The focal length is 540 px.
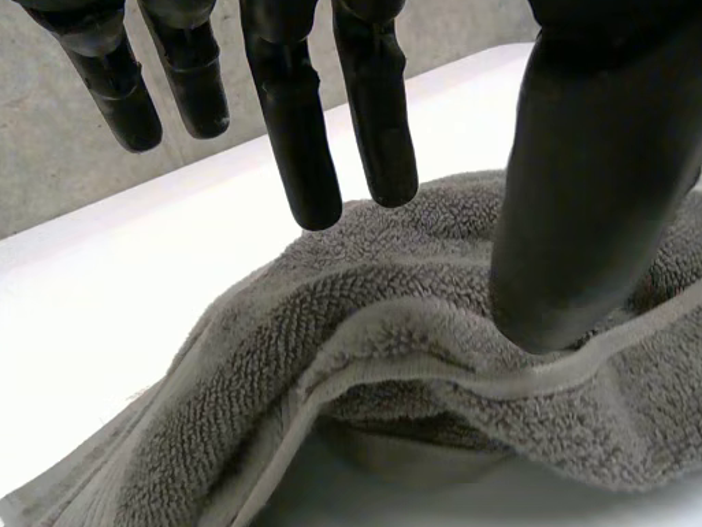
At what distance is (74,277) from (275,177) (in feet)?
0.770

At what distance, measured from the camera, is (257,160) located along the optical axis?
0.710m

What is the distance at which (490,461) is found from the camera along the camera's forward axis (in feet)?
0.654

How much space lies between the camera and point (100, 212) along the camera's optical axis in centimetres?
68.0

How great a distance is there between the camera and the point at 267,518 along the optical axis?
0.204 metres

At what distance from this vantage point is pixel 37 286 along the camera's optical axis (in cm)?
49.7

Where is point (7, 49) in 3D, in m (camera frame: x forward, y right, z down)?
(0.646, -0.399, -0.248)

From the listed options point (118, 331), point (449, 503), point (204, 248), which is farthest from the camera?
point (204, 248)

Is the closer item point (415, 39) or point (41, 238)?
point (41, 238)

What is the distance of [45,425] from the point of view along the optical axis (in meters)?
0.301

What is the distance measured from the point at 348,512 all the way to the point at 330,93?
0.779 metres

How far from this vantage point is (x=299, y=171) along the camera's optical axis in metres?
0.159

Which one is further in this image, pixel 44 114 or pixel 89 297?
pixel 44 114

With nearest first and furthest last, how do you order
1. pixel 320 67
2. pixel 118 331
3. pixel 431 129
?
pixel 118 331, pixel 431 129, pixel 320 67

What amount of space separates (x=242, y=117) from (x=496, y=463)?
2.352 ft

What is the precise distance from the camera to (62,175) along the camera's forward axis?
71.1 cm

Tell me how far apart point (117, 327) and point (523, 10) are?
3.285 feet

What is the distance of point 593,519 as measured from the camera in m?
0.173

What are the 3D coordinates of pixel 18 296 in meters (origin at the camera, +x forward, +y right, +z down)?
(0.488, -0.299, 0.030)

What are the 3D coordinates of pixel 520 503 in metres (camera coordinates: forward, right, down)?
(0.184, 0.060, 0.085)

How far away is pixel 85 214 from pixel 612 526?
68.7 cm

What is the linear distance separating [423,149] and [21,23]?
0.493 meters

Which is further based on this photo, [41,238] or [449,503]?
[41,238]
